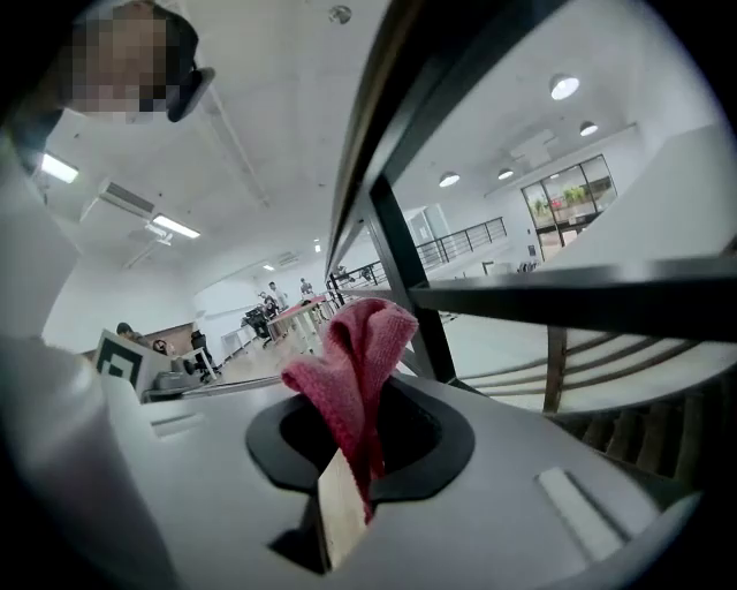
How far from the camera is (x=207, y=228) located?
2984mm

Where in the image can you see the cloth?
(351, 370)

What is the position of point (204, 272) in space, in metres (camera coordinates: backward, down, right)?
(-3.287, -0.331, -3.906)

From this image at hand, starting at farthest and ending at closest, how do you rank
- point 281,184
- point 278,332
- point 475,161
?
point 475,161, point 281,184, point 278,332

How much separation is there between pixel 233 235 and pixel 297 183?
1922 millimetres

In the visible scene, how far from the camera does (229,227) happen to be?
3.328m

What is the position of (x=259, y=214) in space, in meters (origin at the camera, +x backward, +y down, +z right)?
(-3.490, -1.650, -2.468)

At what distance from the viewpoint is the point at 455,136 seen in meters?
2.991

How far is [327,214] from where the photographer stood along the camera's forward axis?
3990mm

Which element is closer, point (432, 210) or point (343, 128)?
point (343, 128)

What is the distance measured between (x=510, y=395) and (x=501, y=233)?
20.695 feet

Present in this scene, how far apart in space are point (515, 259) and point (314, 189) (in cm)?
738.4

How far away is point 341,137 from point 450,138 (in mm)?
2530

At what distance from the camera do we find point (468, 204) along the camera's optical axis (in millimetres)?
5312

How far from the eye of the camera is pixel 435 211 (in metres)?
5.188

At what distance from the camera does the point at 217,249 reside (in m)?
3.318

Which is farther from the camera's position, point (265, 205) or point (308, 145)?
point (265, 205)

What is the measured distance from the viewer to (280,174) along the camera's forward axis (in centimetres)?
283.8
